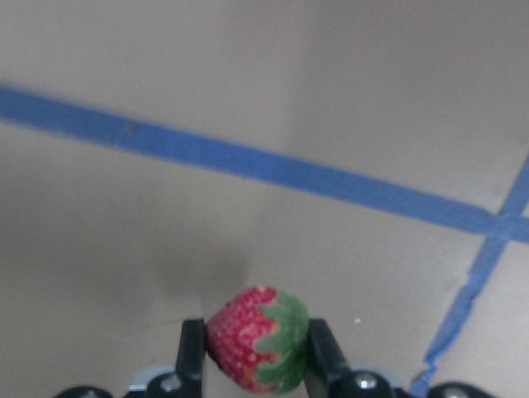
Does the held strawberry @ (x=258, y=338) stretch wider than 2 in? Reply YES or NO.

NO.

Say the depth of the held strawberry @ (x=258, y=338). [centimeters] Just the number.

13.2

